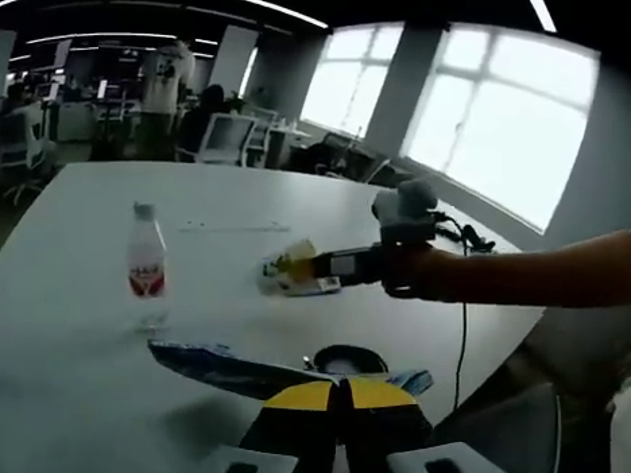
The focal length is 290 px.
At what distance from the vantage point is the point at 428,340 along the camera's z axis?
0.475m

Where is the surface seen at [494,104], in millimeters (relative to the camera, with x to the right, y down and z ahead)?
(1600, -1252, 2042)

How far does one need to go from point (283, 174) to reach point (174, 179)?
53.9cm

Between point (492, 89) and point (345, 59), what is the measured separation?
93.38 inches

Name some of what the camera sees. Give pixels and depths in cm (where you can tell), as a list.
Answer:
- clear water bottle (146, 262)
- white table (61, 371)
- round beige lid (305, 248): 37.5 cm
- cable (464, 333)

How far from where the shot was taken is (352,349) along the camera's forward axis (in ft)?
1.311

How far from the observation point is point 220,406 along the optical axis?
0.867ft

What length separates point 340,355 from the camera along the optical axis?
38.9cm

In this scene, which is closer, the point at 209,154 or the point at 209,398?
the point at 209,398

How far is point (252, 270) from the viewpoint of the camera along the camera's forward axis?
0.532m

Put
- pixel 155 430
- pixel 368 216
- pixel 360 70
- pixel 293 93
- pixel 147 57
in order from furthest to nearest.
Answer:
pixel 293 93
pixel 360 70
pixel 147 57
pixel 368 216
pixel 155 430

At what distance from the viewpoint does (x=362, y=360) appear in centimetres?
38.5

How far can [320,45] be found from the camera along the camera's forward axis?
4.061 metres

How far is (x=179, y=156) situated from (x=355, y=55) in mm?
2878

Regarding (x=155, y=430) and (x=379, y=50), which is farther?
(x=379, y=50)

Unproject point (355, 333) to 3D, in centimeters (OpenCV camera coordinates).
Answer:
(6.5, 15.9, 44.7)

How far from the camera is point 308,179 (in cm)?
129.4

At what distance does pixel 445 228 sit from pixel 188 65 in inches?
103.29
